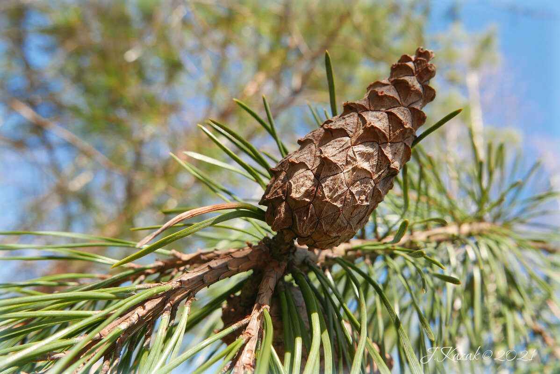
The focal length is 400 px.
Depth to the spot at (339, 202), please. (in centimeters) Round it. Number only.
8
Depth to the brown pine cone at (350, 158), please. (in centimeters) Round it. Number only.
8
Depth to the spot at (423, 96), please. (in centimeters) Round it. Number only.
9
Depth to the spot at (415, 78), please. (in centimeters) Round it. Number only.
9
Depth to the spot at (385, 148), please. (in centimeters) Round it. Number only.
8
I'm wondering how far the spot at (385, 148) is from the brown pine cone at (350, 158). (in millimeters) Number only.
8
